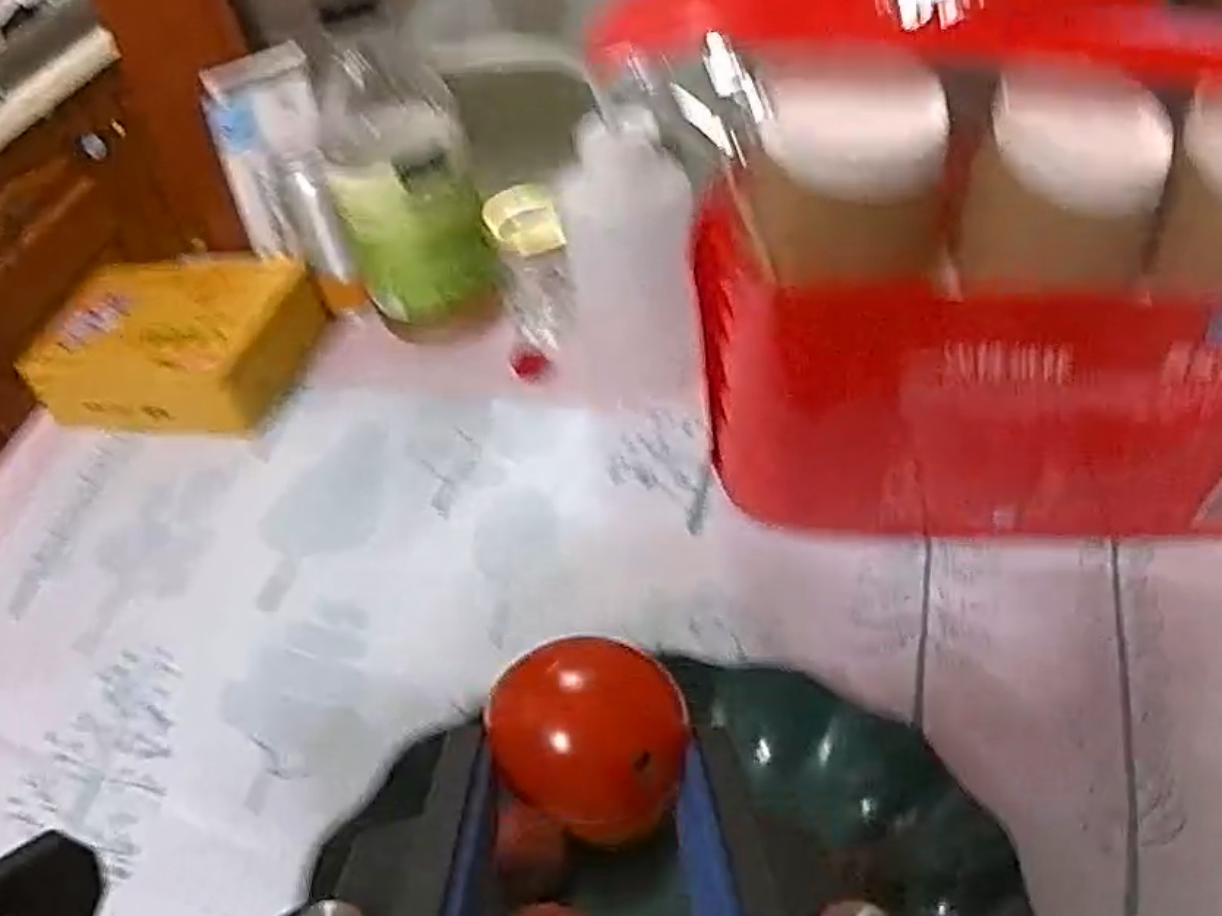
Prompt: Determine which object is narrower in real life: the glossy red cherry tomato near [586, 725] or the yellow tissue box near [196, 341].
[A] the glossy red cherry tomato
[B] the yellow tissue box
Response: [A]

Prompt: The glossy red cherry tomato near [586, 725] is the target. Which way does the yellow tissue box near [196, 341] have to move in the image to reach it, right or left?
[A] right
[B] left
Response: [A]

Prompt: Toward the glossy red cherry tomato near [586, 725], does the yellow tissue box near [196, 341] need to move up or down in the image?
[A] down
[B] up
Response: [A]

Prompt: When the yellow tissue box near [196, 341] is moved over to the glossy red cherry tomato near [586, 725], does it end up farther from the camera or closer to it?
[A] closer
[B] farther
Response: [A]

